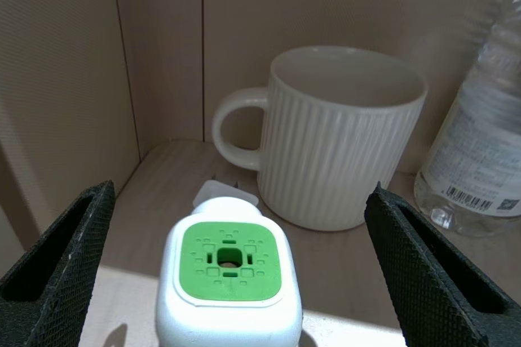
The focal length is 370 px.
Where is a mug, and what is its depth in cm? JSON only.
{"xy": [329, 141], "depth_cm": 20.5}
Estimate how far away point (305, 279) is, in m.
0.23
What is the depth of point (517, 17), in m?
0.19
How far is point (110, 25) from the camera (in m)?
0.23
